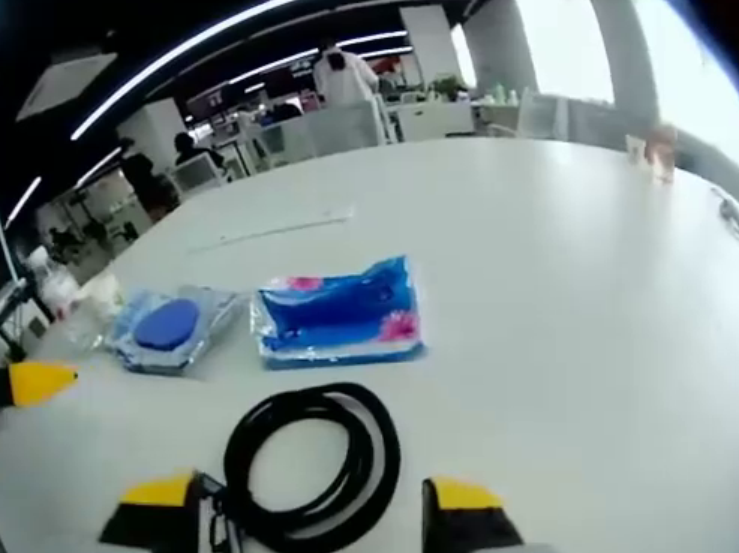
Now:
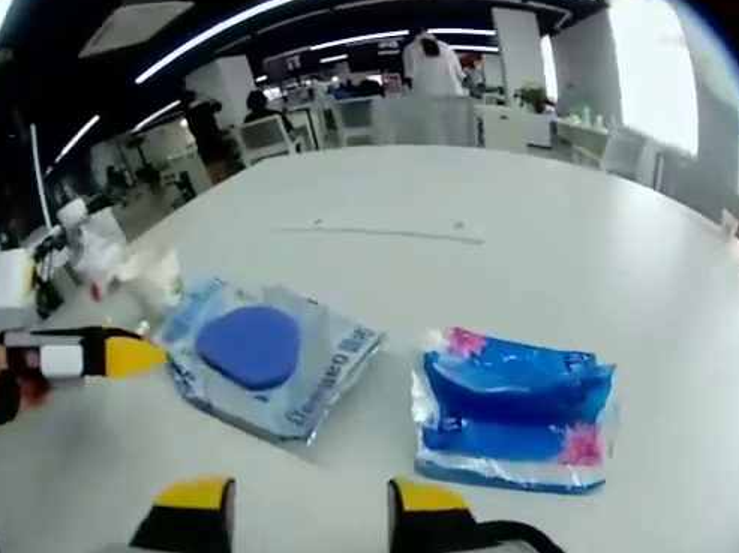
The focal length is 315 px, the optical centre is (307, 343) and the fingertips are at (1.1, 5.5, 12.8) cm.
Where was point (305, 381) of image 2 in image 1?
[197, 334]
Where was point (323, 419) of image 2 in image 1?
[200, 349]
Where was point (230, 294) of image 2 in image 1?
[155, 299]
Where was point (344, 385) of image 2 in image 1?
[214, 326]
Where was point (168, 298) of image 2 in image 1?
[112, 309]
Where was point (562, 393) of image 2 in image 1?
[365, 290]
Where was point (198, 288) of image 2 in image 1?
[134, 299]
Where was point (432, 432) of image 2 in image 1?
[273, 339]
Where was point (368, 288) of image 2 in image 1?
[249, 272]
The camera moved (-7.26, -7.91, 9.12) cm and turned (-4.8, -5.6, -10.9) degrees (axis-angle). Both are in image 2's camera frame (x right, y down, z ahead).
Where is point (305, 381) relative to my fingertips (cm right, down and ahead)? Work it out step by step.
Same point in image 1: (197, 334)
Lens distortion: small
Without the rotation = (197, 334) rotated by (4.8, 5.6, 10.9) degrees = (236, 291)
Disparity in y = 291 - 381 = -90 px
Pixels from centre = 291 - 343 = -52 px
Depth = (focal length × move down - pixels from centre × move ahead) / disparity = (315 × (-7.91) - (-52) × 9.12) / (-90) = (-2491.65 - (-474.24)) / (-90) = -2017.41 / (-90) = 22.4 cm
Right of the camera = (x - centre x) × depth / focal length = (305 - 307) × 22.4 / 315 = -0.1 cm
Down from the camera = (y - centre y) × depth / focal length = (381 - 343) × 22.4 / 315 = 2.7 cm
Offset = (right, down, depth) - fingertips = (-0.1, 2.7, 22.4) - (1.1, 5.5, 12.8) = (-1.2, -2.8, 9.6) cm
Would closing now pinch that exact spot? no
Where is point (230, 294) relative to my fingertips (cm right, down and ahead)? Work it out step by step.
Same point in image 1: (155, 299)
Lens distortion: too large to triangulate
Depth by eye ≈ 31.3 cm
Right of the camera ≈ -8.0 cm
Down from the camera ≈ -5.1 cm
Offset = (right, down, depth) - fingertips = (-8.0, -5.1, 31.3) - (1.1, 5.5, 12.8) = (-9.1, -10.6, 18.5) cm
Would closing now pinch that exact spot? no
